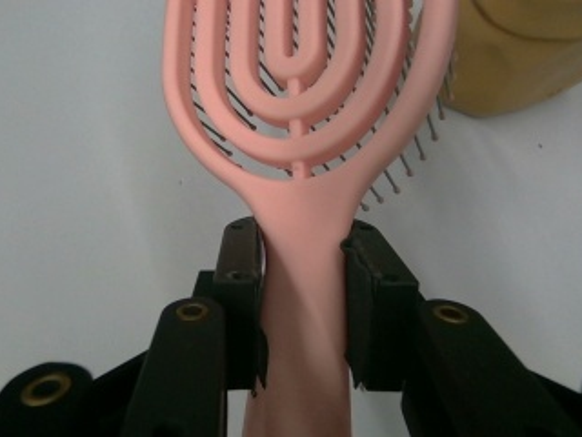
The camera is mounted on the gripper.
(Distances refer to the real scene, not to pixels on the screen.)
Prompt: need distance the spot at pixel column 122, row 248 to the spot at pixel column 26, row 319
No need to be exact.
Response: about 6cm

Prompt: Is it the spot at pixel column 40, row 323 or the spot at pixel column 191, row 414 that's closer to the camera?
Response: the spot at pixel column 191, row 414

Prompt: Estimate depth: the spot at pixel column 26, row 319. No need to be exact.
Response: about 18cm

Prompt: The spot at pixel column 40, row 323 from the spot at pixel column 191, row 414, distance? No need to be exact.
Response: about 17cm

Prompt: Camera-to-spot at pixel column 421, row 197 range? No need to be exact.
Response: about 20cm

